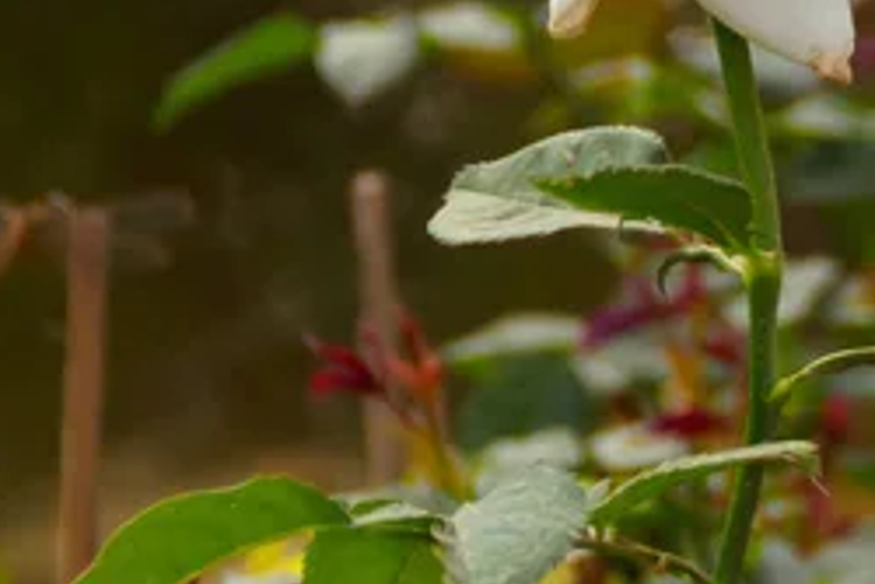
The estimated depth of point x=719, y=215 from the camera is 57.1 centimeters.
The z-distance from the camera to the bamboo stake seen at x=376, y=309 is 82.8 centimeters.
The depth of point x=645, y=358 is 83.1 centimeters.
